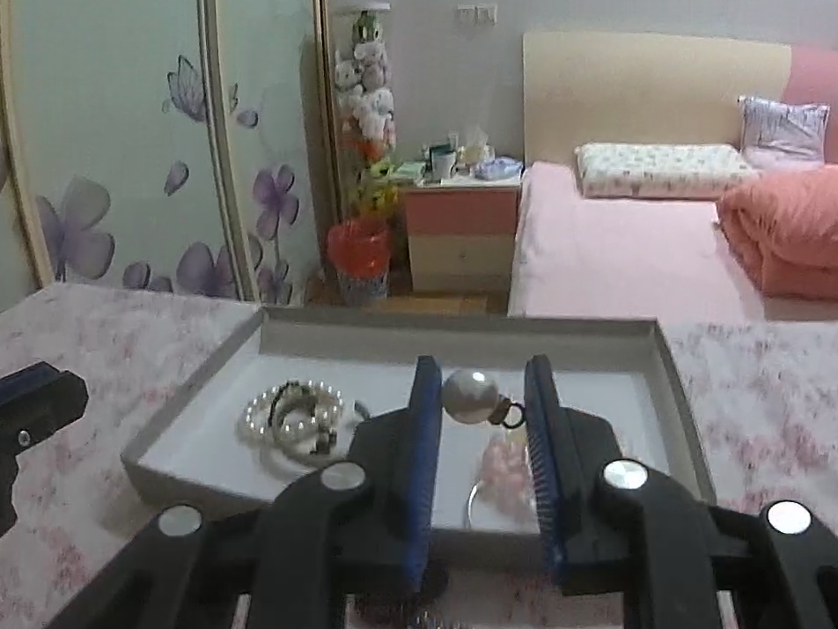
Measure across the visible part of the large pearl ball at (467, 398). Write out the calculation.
True size: about 1.3 cm
Edge pixels: (457, 420), (481, 372)
Size in pixels = sqrt((481 - 457)^2 + (420 - 372)^2) = 54 px
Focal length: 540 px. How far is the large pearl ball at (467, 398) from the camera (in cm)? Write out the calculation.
Distance from the camera = focal length * true size / size in pixels = 540 * 1.3 / 54 = 13.0 cm
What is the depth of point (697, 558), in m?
0.059
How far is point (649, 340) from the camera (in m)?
0.397
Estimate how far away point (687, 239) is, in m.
1.487
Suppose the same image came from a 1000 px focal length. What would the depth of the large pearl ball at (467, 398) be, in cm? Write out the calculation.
Distance from the camera = focal length * true size / size in pixels = 1000 * 1.3 / 54 = 24.1 cm
